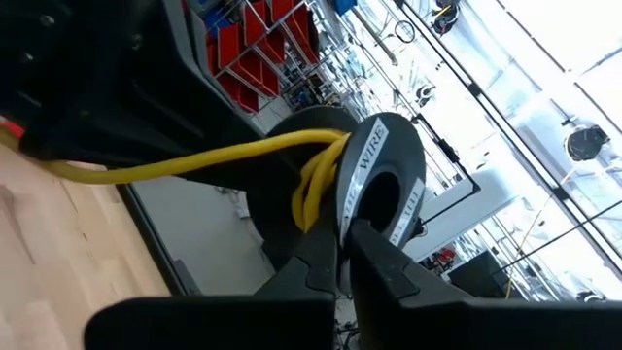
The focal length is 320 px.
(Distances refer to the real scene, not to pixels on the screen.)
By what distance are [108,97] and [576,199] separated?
4.099 meters

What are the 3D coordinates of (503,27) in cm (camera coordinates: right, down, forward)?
(204.2, -158.7, 332.7)

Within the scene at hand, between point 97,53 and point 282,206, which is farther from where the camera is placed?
point 282,206

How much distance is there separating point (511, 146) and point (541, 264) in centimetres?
133.5

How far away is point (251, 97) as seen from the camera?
3.645 m

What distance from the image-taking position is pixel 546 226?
3.297 meters

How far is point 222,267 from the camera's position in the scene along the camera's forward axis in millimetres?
2062

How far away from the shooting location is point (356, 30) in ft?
14.605

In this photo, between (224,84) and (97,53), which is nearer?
(97,53)

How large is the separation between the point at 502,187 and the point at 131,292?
3.345m

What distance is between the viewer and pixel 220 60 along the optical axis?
2930mm

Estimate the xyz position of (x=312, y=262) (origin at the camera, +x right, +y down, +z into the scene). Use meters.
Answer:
(0.000, 0.020, 0.072)

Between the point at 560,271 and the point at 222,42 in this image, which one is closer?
the point at 222,42

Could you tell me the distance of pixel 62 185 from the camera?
0.498 m

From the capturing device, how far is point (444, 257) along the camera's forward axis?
3.574m

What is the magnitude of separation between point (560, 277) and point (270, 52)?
3.829 m

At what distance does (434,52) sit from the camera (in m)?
3.938
